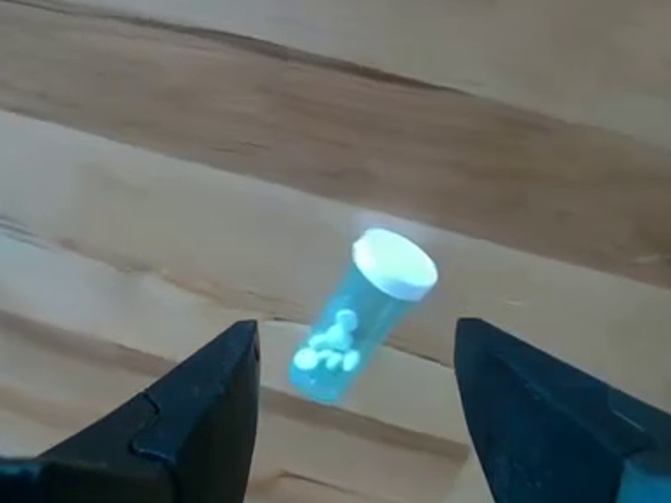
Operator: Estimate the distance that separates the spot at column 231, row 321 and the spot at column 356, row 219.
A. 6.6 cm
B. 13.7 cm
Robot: A
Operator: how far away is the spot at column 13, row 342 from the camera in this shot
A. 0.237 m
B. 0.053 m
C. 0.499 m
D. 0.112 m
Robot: A
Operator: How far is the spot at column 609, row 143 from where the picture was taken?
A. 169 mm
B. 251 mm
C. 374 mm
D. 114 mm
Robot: A
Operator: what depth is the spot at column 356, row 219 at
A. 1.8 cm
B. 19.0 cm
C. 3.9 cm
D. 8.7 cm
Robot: B
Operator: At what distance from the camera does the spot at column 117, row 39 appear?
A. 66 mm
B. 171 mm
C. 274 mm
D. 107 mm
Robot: B
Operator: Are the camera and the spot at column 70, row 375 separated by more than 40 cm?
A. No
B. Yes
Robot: A
